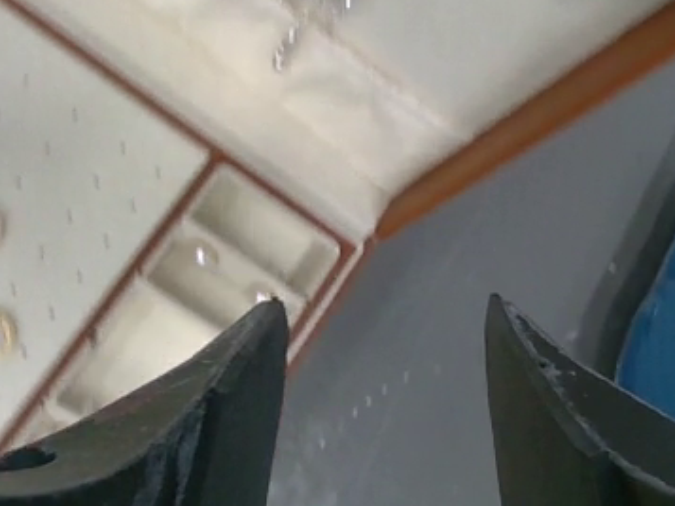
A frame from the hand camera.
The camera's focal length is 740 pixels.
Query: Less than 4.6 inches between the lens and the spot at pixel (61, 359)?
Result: nope
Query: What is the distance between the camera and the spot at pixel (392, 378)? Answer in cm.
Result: 34.6 centimetres
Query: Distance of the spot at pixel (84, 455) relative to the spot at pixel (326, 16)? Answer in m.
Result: 0.174 metres
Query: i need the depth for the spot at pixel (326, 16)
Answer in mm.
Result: 223 millimetres
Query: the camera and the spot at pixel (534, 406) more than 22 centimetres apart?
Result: nope
